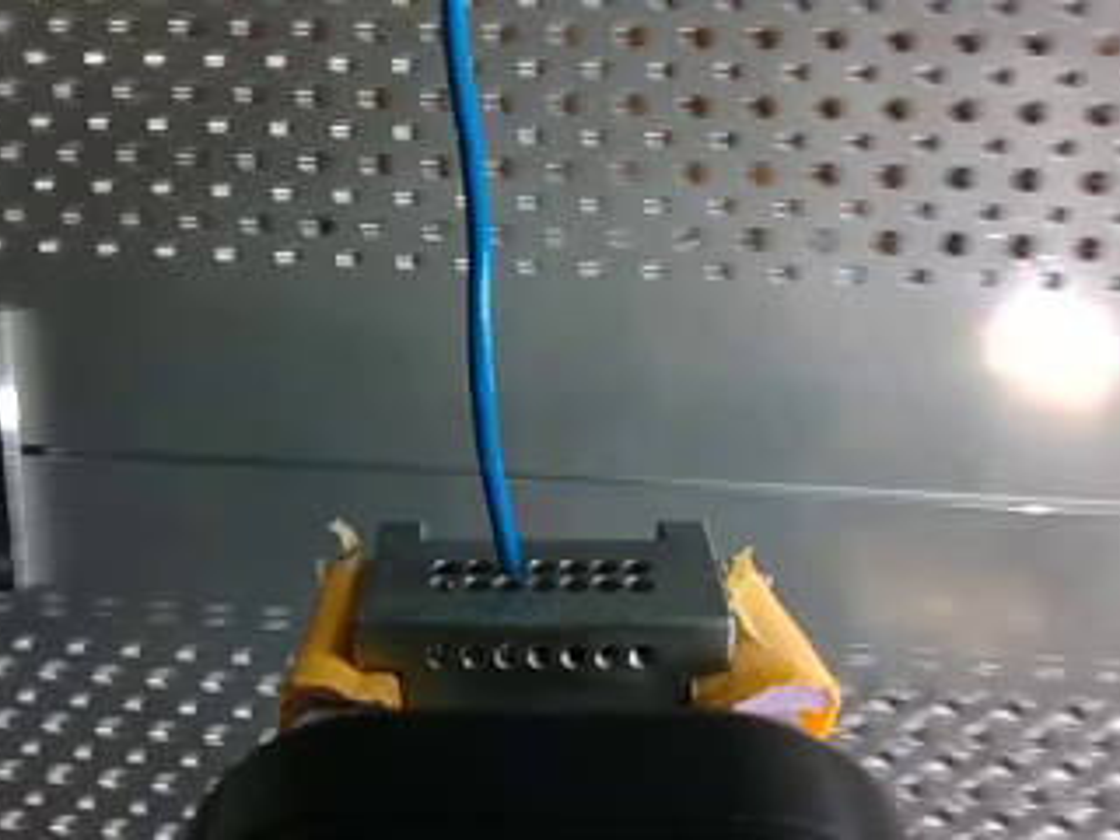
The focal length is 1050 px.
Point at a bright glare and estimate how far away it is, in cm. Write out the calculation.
Location: (1055, 348)
Edges: (1036, 408), (1076, 288)
Apparent span = sqrt((1076 - 1036)^2 + (408 - 288)^2) = 126 px
True span ≈ 3.8 cm
Distance from the camera = focal length * true span / apparent span = 1050 * 3.8 / 126 = 31.7 cm
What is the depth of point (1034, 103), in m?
0.319
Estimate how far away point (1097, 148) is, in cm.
31.8
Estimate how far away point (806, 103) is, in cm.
32.3
